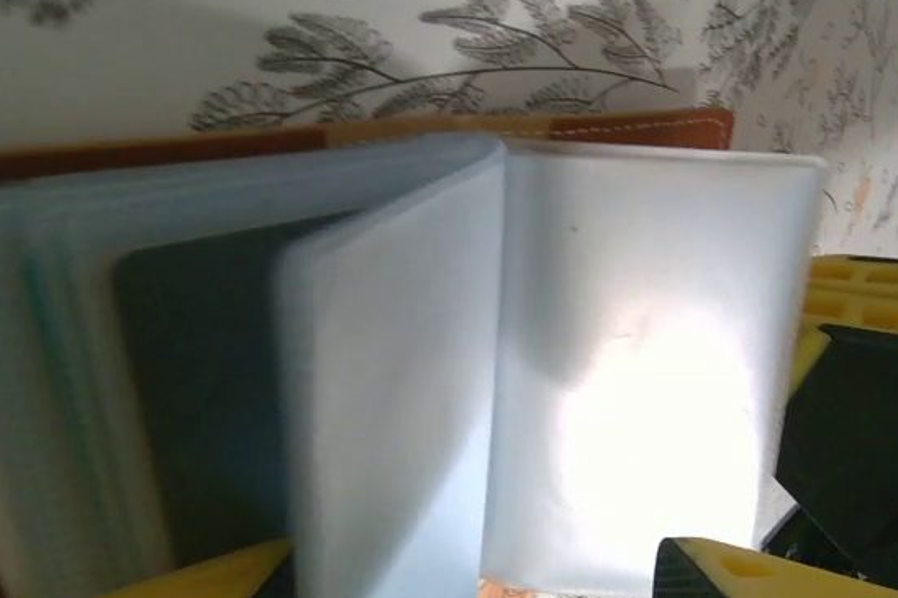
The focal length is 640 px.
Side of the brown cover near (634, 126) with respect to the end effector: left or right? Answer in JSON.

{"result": "right"}

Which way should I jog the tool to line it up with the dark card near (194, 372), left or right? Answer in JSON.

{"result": "left"}

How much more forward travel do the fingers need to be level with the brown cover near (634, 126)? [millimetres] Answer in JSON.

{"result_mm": 77}

